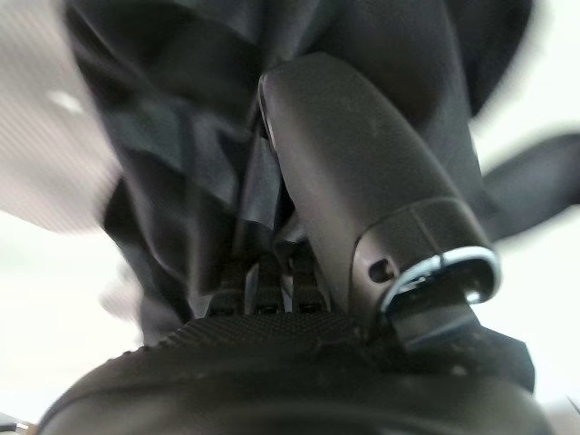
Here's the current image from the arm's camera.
please estimate depth for the spot at pixel column 542, row 160
Measure in centimetres. -> 20.1cm
